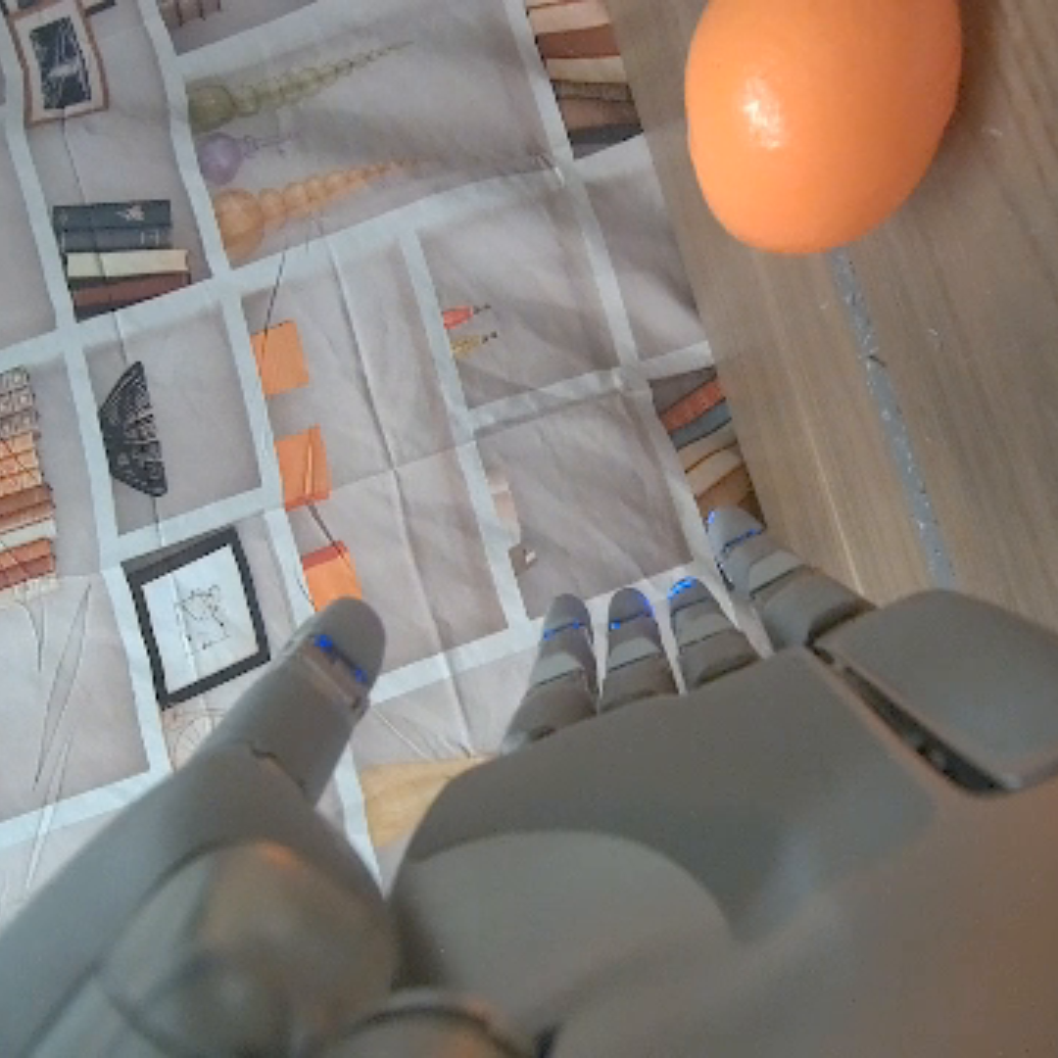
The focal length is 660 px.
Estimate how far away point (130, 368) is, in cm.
54.9
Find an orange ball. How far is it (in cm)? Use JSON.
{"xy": [818, 74], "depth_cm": 15.6}
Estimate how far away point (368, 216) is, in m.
0.556
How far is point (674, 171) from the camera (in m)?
0.492
